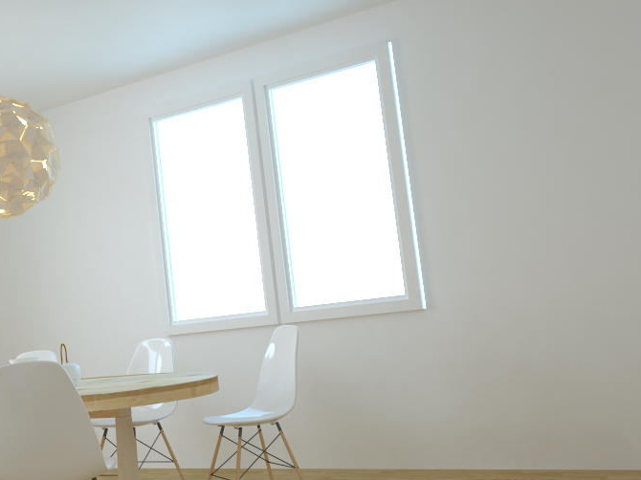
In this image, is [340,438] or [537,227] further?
[340,438]

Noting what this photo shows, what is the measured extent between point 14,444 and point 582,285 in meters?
2.92

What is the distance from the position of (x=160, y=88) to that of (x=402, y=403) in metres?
2.70

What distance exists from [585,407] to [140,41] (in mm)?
3273

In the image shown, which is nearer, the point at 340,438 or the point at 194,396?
the point at 194,396

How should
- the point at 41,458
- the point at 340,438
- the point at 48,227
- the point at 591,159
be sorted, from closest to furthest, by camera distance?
1. the point at 41,458
2. the point at 591,159
3. the point at 340,438
4. the point at 48,227

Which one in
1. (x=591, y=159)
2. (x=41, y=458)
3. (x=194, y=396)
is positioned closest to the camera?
(x=41, y=458)

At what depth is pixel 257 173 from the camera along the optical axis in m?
5.38

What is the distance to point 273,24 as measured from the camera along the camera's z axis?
16.8ft

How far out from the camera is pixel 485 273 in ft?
15.5

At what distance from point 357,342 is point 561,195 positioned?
1445 mm

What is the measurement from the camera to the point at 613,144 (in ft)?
14.5

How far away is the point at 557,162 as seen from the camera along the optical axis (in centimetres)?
455

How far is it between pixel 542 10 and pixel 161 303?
3.03m

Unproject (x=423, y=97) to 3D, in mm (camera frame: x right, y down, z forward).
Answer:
(587, -821, 4909)

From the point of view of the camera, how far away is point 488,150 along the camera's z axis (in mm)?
4723

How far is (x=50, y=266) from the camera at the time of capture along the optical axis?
20.7 ft

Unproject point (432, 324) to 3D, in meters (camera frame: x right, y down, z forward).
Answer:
(0.63, 0.48, 4.86)

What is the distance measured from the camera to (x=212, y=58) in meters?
5.61

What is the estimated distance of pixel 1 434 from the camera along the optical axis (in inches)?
115

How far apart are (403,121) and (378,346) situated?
132 cm

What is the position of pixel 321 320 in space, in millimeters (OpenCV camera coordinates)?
(6, 494, 5200)

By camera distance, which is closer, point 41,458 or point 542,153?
point 41,458
